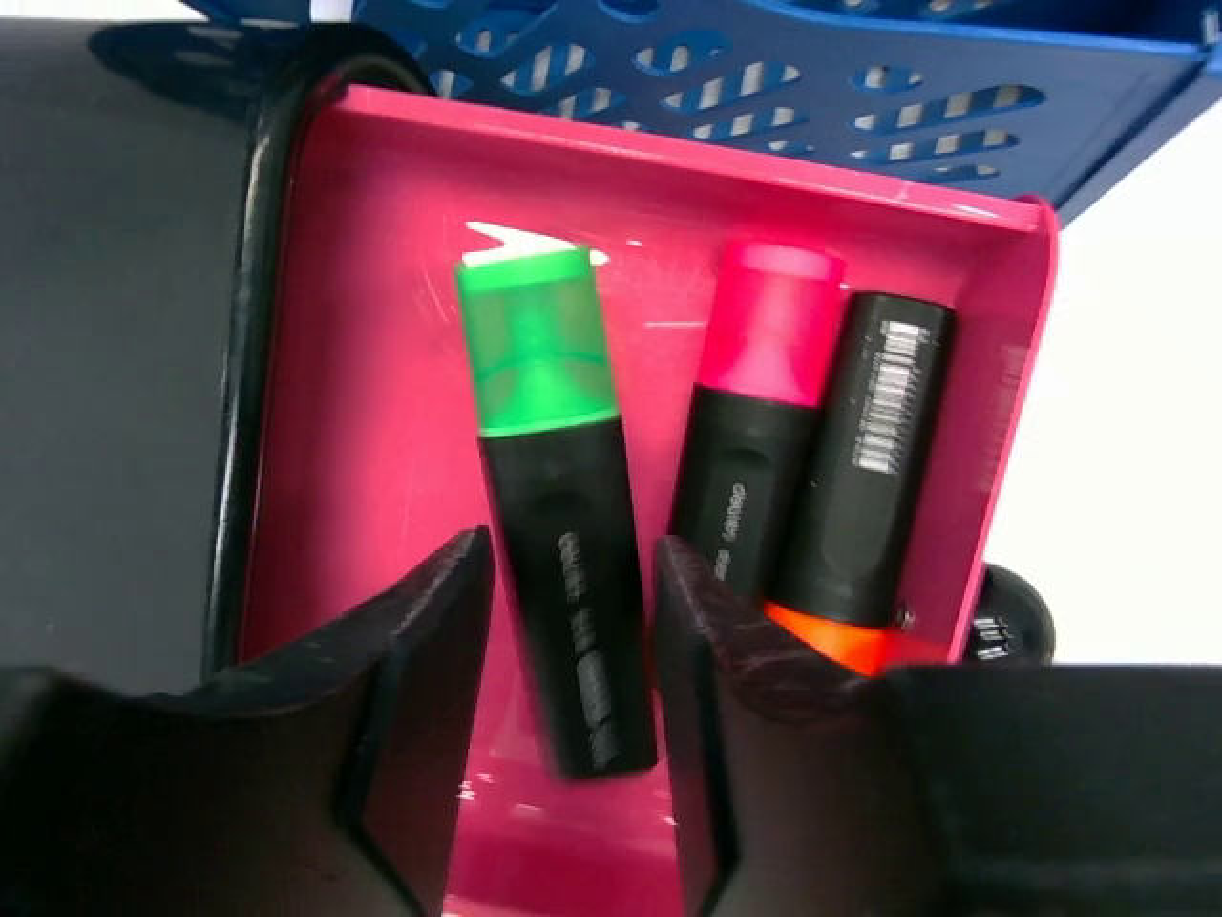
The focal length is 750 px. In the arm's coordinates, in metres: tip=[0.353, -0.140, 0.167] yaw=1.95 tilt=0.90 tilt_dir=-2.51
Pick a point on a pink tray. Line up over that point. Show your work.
Pink tray: pixel (371, 463)
Going straight down, the gripper lands at: (569, 550)
Error right in the picture ≈ -0.056 m
Error up in the picture ≈ 0.016 m
Picture right, in the arm's axes = (cos(yaw), sin(yaw)) = (cos(1.95), sin(1.95)) = (-0.370, 0.929)
Picture up, in the arm's axes = (-sin(yaw), cos(yaw)) = (-0.929, -0.370)
Move = error right × picture right + error up × picture up = -0.056 × (-0.370, 0.929) + 0.016 × (-0.929, -0.370) = (0.006, -0.058) m
Goal = tip + move = (0.353, -0.140) + (0.006, -0.058) = (0.359, -0.198) m
Length of the move = √(0.006² + (-0.058)²) = 0.058 m
Lined up before the move (within 0.02 m)? 0.058 ≥ 0.02, so no
